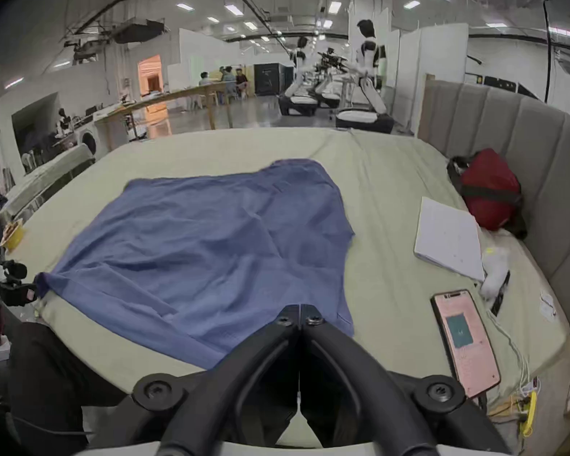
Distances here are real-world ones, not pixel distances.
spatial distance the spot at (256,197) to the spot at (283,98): 362.3 cm
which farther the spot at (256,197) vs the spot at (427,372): The spot at (256,197)
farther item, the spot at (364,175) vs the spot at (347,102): The spot at (347,102)
